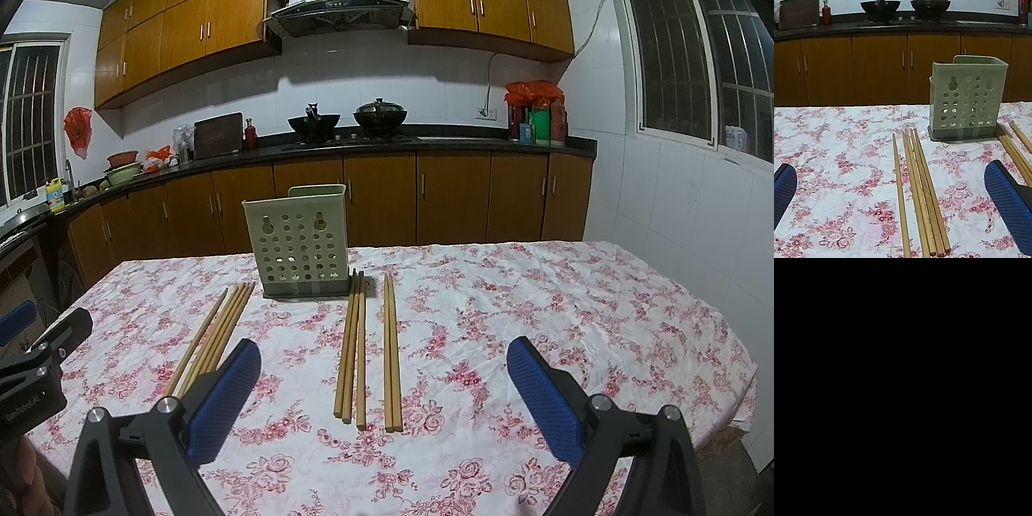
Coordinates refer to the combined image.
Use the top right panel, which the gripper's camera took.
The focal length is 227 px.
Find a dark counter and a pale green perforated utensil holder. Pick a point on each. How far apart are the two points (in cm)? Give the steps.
Dark counter: pixel (892, 26), depth ~ 146.3 cm
Pale green perforated utensil holder: pixel (967, 96), depth ~ 37.1 cm
Difference across the image ~ 49.6 cm
Depth difference = 146.3 - 37.1 = 109.2 cm
Straight-line distance = sqrt(difference across the image**2 + depth difference**2) = sqrt(49.6**2 + 109.2**2) = 119.9 cm
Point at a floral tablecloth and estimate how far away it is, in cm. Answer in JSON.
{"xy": [818, 154], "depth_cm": 36.5}
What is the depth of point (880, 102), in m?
1.66
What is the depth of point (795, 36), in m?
1.48
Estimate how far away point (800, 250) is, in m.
0.19
